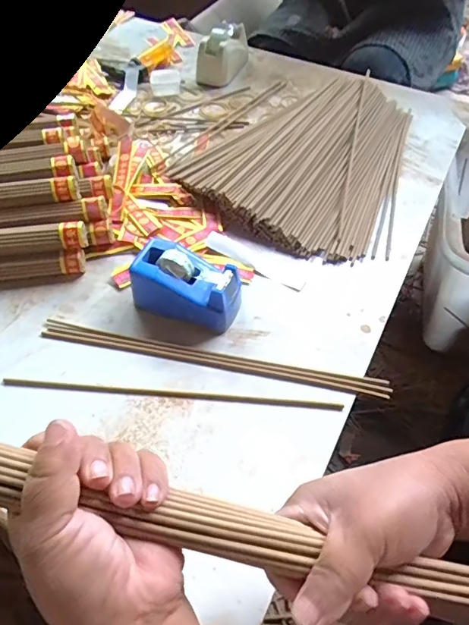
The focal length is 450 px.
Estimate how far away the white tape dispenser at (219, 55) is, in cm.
73.4
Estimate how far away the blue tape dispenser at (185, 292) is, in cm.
42.9
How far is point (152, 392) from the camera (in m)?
0.384
